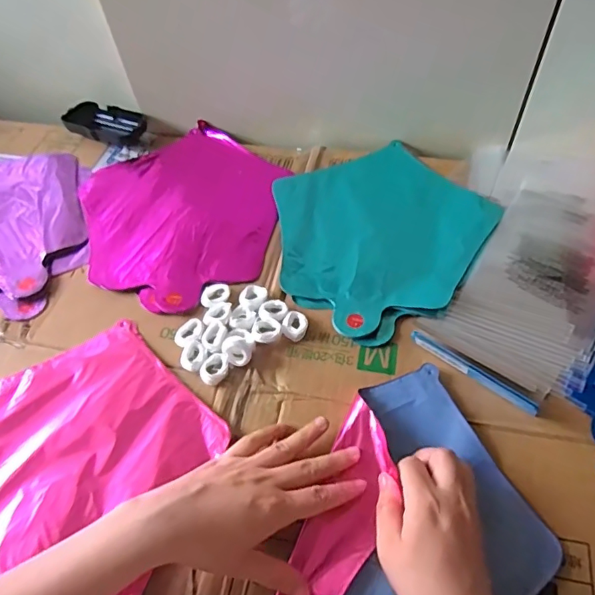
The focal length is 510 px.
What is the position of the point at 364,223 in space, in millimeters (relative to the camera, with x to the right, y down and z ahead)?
(72, -79, 547)

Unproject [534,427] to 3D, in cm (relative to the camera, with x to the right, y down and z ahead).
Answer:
(19.2, 10.5, 41.3)

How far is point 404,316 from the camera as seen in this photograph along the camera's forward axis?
47.5 cm

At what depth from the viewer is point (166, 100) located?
2.132 feet

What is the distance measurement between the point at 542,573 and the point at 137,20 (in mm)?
645

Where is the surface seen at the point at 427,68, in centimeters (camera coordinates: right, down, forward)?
(14.2, -25.1, 55.8)

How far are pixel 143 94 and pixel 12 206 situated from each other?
8.25 inches

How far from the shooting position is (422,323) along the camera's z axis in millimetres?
467

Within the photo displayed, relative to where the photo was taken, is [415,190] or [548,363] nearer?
[548,363]

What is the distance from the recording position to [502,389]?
0.417 meters

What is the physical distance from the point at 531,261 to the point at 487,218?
6.6 centimetres

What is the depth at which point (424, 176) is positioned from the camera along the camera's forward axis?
0.591 meters

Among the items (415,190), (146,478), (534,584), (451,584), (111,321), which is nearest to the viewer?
(451,584)

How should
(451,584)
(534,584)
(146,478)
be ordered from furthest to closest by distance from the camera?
(146,478) → (534,584) → (451,584)

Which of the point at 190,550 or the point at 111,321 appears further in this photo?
the point at 111,321

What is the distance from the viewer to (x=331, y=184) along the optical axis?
23.20 inches

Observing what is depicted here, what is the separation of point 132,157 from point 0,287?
23.3 cm

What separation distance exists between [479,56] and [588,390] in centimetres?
35.5

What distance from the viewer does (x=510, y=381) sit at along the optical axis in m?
0.426

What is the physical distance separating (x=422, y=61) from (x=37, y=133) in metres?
0.510

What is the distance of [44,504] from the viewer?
1.304ft

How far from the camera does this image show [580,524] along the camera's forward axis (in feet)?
1.227

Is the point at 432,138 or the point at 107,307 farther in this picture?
the point at 432,138
